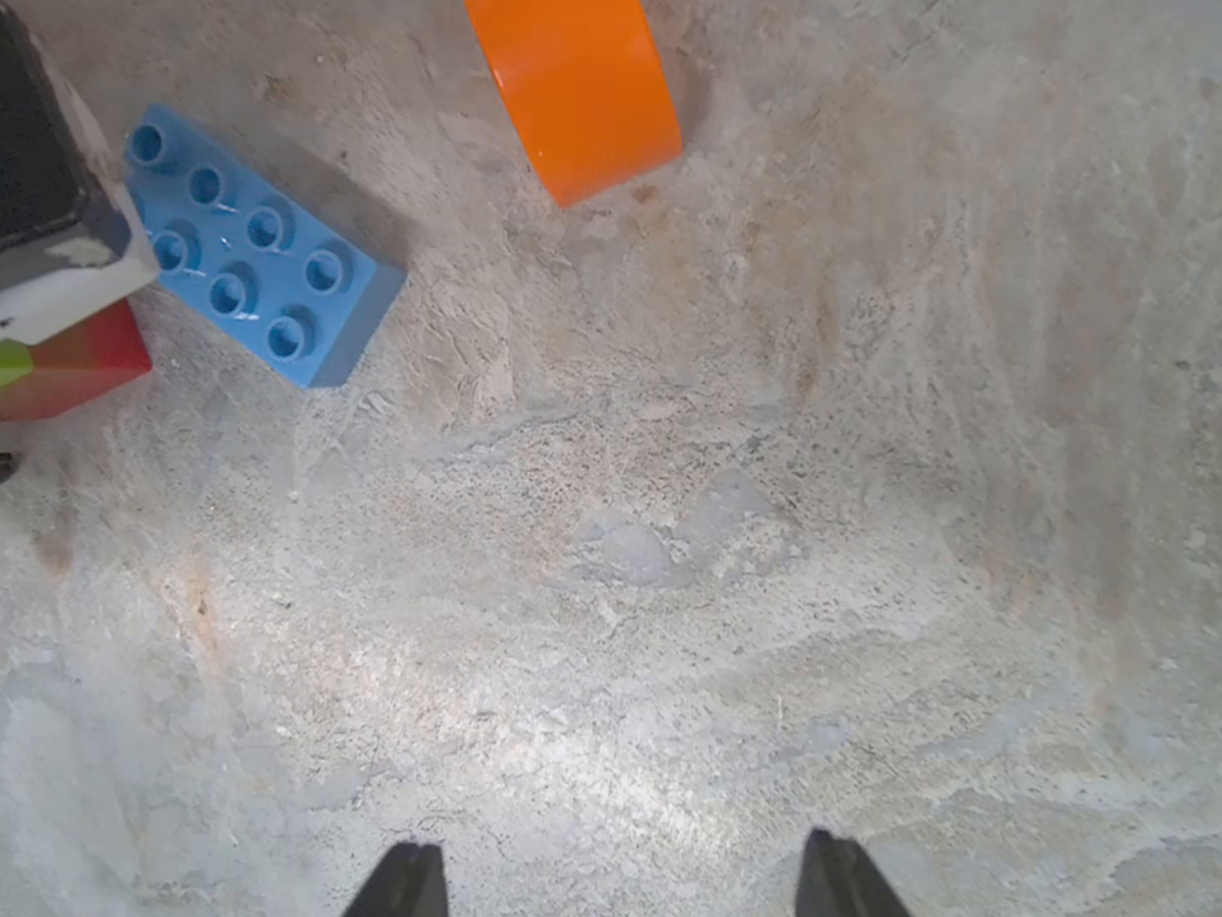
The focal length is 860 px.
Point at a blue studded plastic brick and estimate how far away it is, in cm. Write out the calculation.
Location: (260, 262)
Endpoints: (200, 311), (283, 193)
Span in pixels = √((283 − 200)² + (311 − 193)²) = 144 px
Real span ≈ 3.1 cm
Depth = focal length × real span / span in pixels = 860 × 3.1 / 144 = 18.5 cm
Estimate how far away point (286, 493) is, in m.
0.21
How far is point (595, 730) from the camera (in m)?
0.21
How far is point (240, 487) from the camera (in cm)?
21.6
